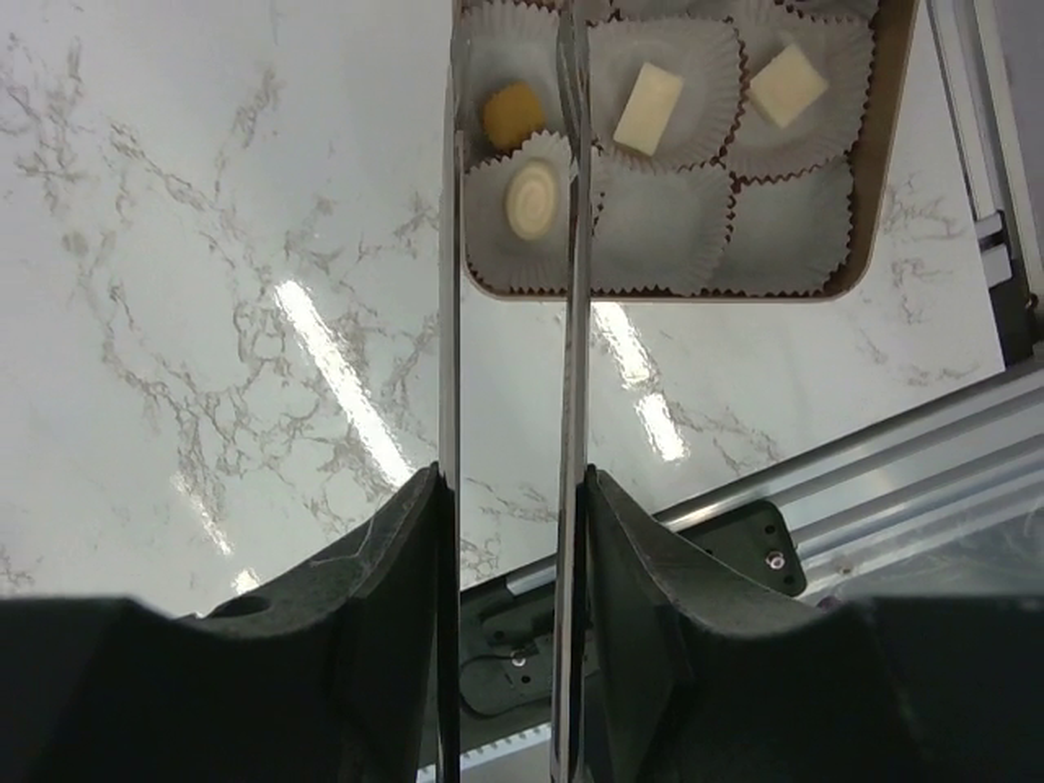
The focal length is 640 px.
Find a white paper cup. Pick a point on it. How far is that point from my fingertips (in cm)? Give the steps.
Where the fingertips would meet: pixel (510, 482), depth ≈ 14.9 cm
White paper cup: pixel (791, 224), depth ≈ 31.9 cm
Ahead = object depth − fingertip depth = 31.9 − 14.9 = 17.0 cm
Right of the fingertips ≈ 13.9 cm
Down from the fingertips ≈ -10.6 cm
Total distance = √(ahead² + right² + down²) = √(17.0² + 13.9² + (-10.6)²) = 24.4 cm
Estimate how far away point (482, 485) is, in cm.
38.2
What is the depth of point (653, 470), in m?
0.380
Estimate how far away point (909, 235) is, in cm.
33.6
